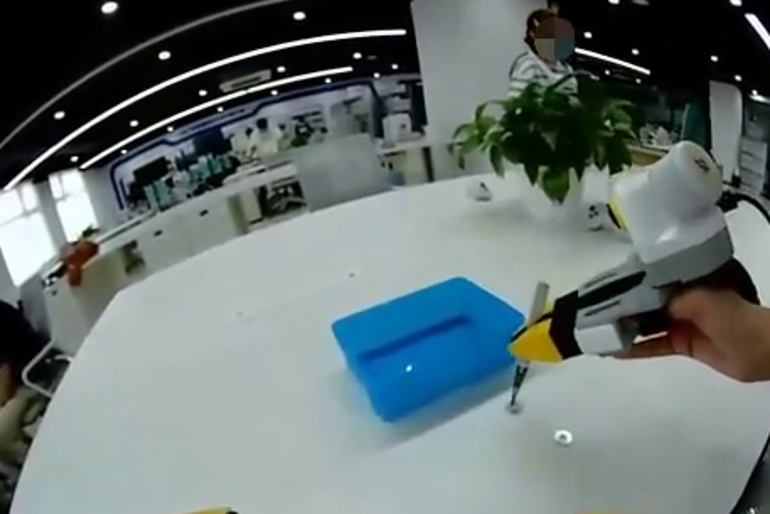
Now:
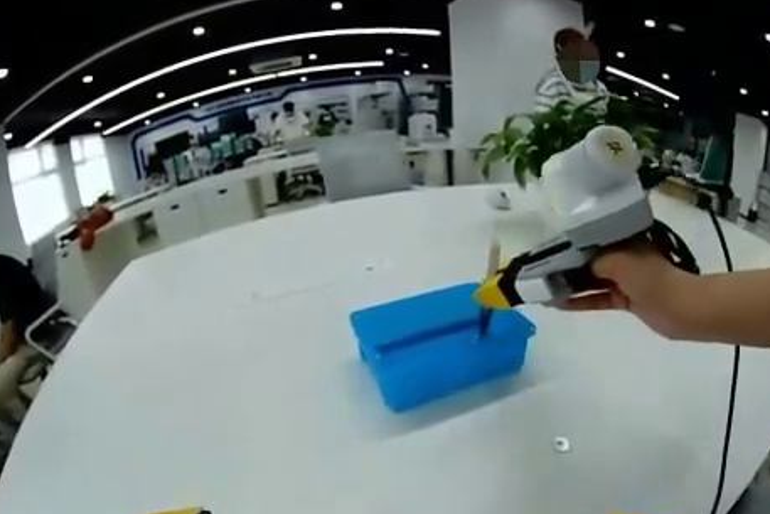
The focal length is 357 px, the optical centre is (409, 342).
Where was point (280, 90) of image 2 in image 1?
[252, 105]
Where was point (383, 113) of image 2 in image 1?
[356, 118]
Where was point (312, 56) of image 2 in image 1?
[280, 68]
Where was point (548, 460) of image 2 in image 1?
[551, 456]
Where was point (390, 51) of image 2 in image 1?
[357, 55]
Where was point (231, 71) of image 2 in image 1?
[201, 92]
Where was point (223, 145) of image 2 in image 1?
[201, 167]
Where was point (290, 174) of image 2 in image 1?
[271, 188]
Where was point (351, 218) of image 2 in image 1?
[331, 225]
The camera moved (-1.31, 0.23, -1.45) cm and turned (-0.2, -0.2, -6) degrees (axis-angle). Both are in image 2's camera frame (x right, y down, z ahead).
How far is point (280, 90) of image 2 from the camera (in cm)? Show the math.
Match in image 1: (252, 105)
Lens distortion: too large to triangulate
Depth by eye ~ 402.4 cm
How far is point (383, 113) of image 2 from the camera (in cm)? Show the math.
Match in image 1: (356, 118)
Lens distortion: too large to triangulate
Depth by eye ~ 450.7 cm
